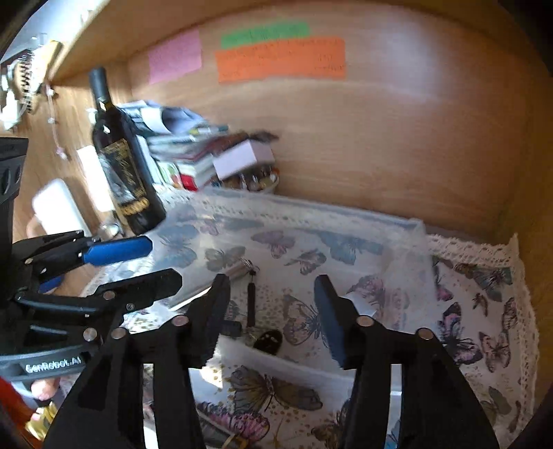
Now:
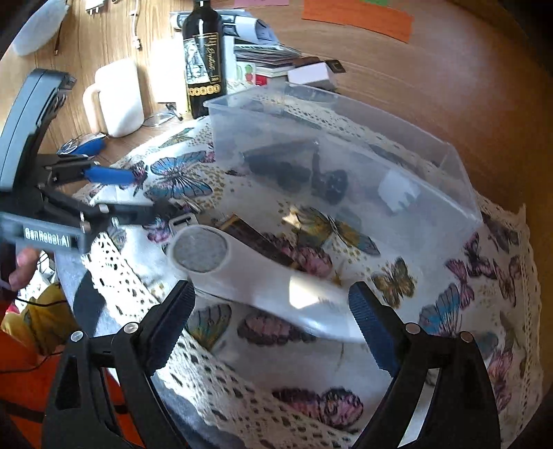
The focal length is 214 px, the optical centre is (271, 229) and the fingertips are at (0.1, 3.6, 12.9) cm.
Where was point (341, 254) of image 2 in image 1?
[278, 416]
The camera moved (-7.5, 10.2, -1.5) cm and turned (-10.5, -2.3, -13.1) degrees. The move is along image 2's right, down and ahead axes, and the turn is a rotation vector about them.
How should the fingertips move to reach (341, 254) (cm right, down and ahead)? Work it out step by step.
Same point in image 1: (278, 416)
Lens distortion: too large to triangulate
Estimated depth ~ 16.1 cm
Right of the camera ~ 5.5 cm
Down from the camera ~ 2.0 cm
Offset = (right, down, depth) - fingertips = (5.5, 2.0, 16.1) - (0.1, 3.6, 12.9) = (5.4, -1.6, 3.2) cm
Is that point where the fingertips would close? no
